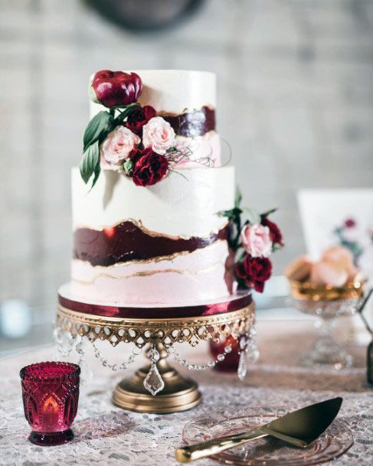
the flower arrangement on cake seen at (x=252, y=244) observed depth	1.41 m
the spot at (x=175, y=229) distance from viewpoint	1.35 m
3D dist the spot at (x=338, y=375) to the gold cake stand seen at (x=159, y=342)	0.32 m
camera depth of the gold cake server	1.23 m
